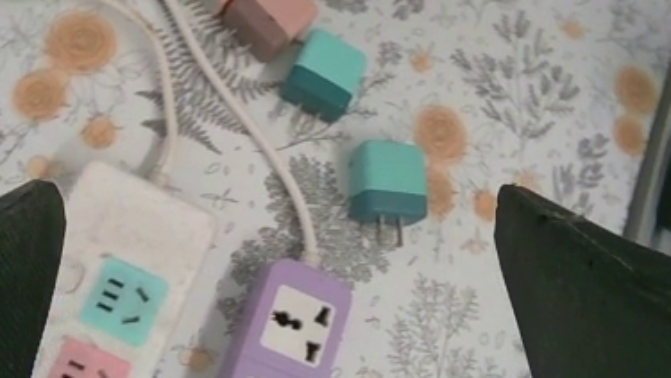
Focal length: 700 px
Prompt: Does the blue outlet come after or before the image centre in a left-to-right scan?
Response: before

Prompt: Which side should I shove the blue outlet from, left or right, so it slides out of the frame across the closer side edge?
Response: right

